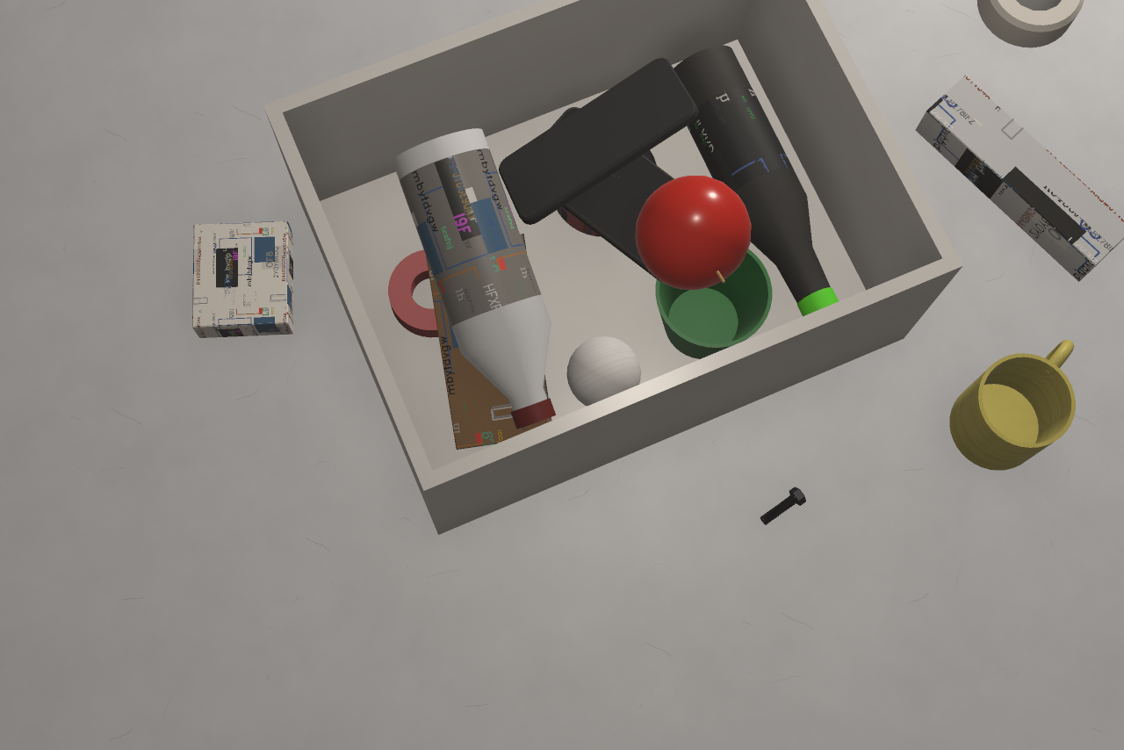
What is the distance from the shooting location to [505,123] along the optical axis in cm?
123.1

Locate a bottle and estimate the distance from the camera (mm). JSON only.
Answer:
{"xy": [480, 266], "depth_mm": 1042}

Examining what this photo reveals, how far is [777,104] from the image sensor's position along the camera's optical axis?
4.058 ft

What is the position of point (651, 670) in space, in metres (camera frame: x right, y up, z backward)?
(0.067, -0.221, -1.128)

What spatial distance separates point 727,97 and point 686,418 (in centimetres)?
25.9

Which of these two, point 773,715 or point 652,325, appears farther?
point 652,325

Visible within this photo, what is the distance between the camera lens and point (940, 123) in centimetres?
121.3

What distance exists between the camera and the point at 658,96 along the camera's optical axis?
43.03 inches

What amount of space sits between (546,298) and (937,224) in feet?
1.039

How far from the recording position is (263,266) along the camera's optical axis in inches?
46.31

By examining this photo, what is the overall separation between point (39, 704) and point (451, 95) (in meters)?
0.546

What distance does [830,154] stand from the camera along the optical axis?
45.96 inches

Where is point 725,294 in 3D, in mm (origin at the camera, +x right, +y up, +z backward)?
(130, 64, -1200)

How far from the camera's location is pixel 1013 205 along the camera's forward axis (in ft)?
3.984

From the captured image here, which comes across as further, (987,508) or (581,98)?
(581,98)

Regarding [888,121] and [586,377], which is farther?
[888,121]

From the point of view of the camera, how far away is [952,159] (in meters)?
1.238

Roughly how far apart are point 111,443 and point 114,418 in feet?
0.067
